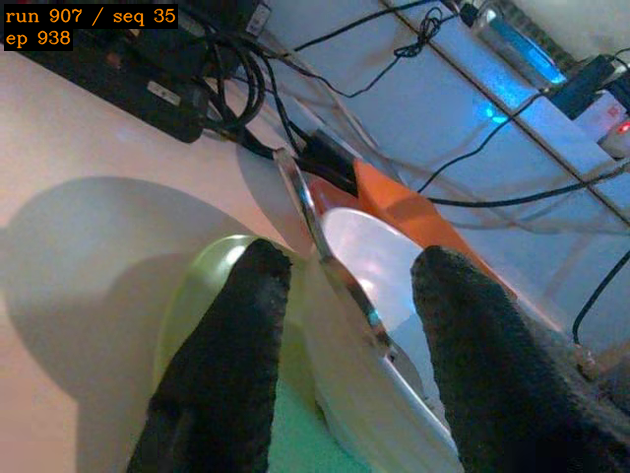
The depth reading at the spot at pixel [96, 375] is 0.146 m.
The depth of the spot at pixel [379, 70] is 0.501 m.
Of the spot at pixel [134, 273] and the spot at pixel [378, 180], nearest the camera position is the spot at pixel [134, 273].
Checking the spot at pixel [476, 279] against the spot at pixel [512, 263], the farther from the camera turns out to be the spot at pixel [512, 263].
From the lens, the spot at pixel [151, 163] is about 0.265 m away.
